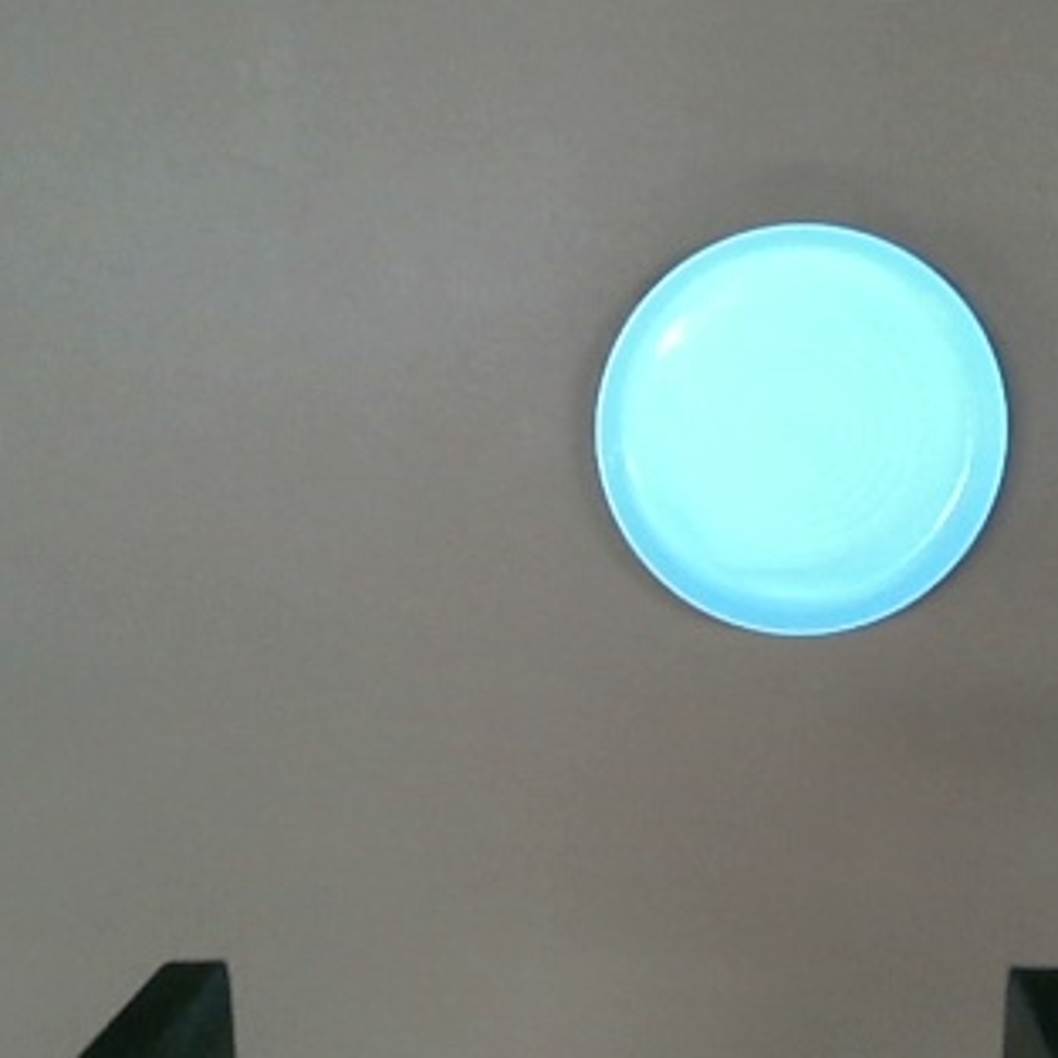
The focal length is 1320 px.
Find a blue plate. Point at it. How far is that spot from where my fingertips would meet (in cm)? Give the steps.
Where the fingertips would meet: pixel (617, 1040), depth ≈ 16.4 cm
Blue plate: pixel (802, 430), depth ≈ 60.3 cm
Ahead = object depth - fingertip depth = 60.3 - 16.4 = 43.9 cm
Right of the fingertips ≈ 5.7 cm
Down from the fingertips ≈ -11.5 cm
Total distance = √(ahead² + right² + down²) = √(43.9² + 5.7² + (-11.5)²) = 45.7 cm
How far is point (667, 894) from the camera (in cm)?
64.2
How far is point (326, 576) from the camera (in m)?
0.63
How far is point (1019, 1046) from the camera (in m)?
0.14
